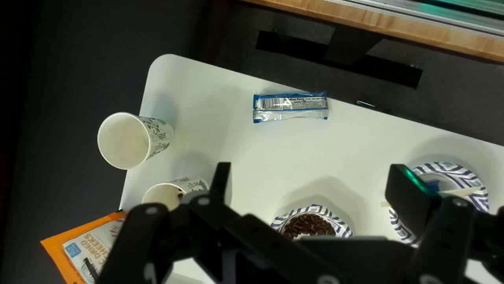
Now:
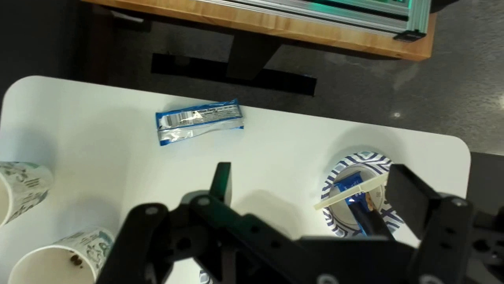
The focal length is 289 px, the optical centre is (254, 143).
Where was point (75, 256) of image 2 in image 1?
[181, 194]
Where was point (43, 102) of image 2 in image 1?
[174, 76]
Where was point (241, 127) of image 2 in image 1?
[325, 117]
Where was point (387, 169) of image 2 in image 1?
[470, 184]
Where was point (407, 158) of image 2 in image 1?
[498, 179]
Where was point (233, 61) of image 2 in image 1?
[333, 46]
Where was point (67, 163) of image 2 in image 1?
[184, 125]
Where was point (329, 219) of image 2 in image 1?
[394, 218]
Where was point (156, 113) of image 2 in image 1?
[254, 95]
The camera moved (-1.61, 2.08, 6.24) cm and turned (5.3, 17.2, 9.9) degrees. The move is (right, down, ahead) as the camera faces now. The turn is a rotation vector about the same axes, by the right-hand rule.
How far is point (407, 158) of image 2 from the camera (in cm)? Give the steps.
Match in image 1: (498, 179)
Lens distortion: small
With the camera's turn undone = (498, 179) rotated by (-5.3, -17.2, -9.9) degrees = (382, 169)
Parallax in x = 382 - 407 = -25 px
Pixels from centre = 382 - 254 = 128 px
Depth = (focal length · move right - pixels from centre · move ahead) / parallax = (289 · (-1.61) - 128 · 6.24) / (-25) = (-465.29 - 798.72) / (-25) = -1264.01 / (-25) = 50.6 cm
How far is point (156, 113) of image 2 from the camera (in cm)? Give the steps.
Match in image 1: (254, 95)
Lens distortion: small
With the camera's turn undone = (254, 95) rotated by (-5.3, -17.2, -9.9) degrees = (159, 129)
Parallax in y = 129 - 113 = 16 px
Pixels from centre = 129 - 143 = -14 px
Depth = (focal length · move down - pixels from centre · move ahead) / parallax = (289 · 2.08 - (-14) · 6.24) / 16 = (601.12 - (-87.36)) / 16 = 688.48 / 16 = 43.0 cm
